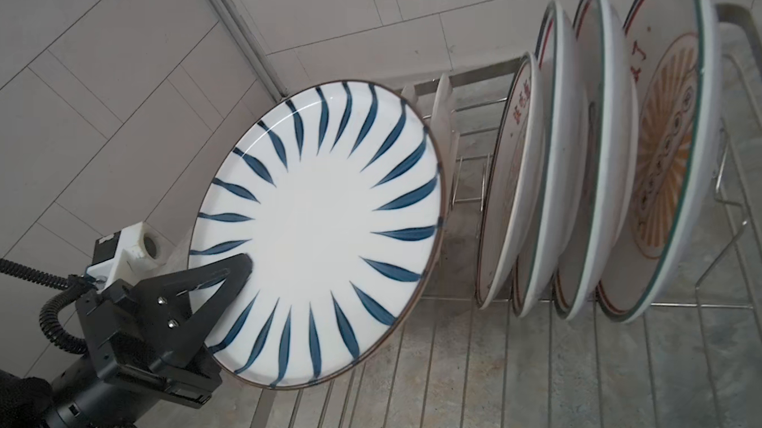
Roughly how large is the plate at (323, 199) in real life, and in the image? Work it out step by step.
Real span ≈ 20.4 cm
Opposite edges: (244, 380), (389, 90)
Span in pixels = √((389 − 244)² + (380 − 90)²) = 324 px
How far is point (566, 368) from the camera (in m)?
0.298
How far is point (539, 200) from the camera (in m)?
0.196
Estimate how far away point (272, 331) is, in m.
0.260
